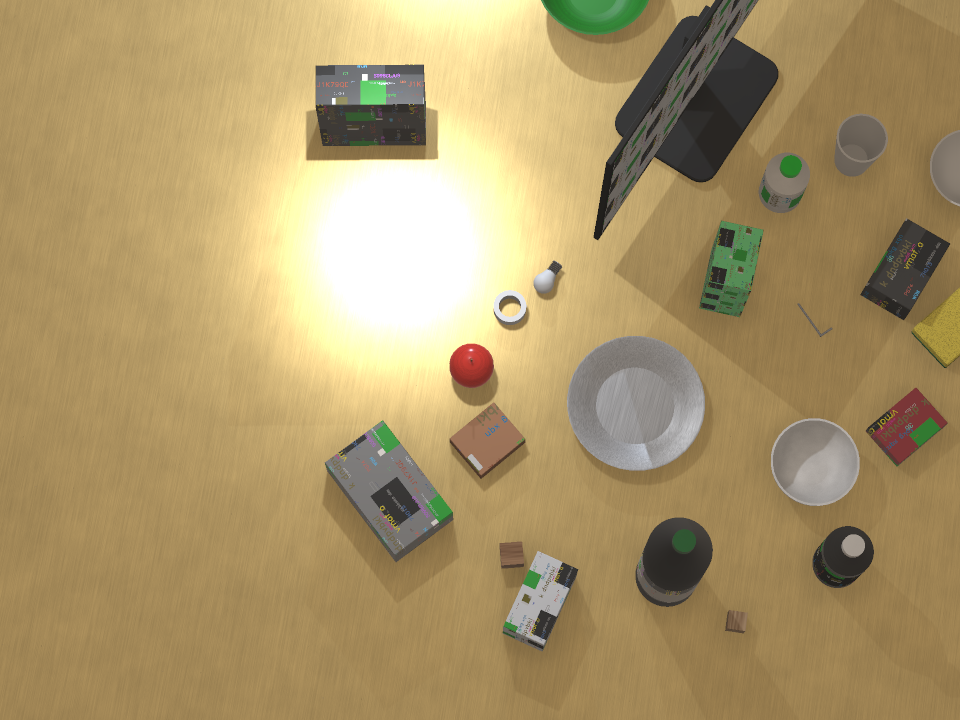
- What is the distance between the camera and the box at (906, 427) (metres)?
- Roughly 3.59 m
- What is the distance between the camera and the bulb at (547, 278) (metres)?
- Roughly 3.64 m
- If you stretched a string from the bulb at (547, 278) straight to the plate at (636, 403), how long would it be (metres)?
- Roughly 0.22 m
